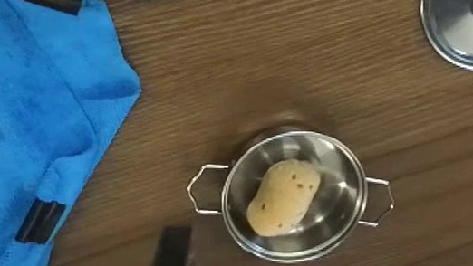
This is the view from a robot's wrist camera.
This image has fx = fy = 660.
Prompt: More than 9 cm wide: is that true of the brown plushy? Yes or no?
Response: No

Prompt: How much distance separates the camera from the brown plushy, in centimeters? Just the number.
Response: 46

Prompt: Please, the length of the brown plushy, in centimeters? Just the number.
Response: 6

Prompt: Guess how far the brown wood-grain table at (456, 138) is from the lens. Report lengths in centimeters. Just the number.
Response: 49

Prompt: Need depth of the pot from the camera. Report lengths in centimeters. Just the number.
Response: 49

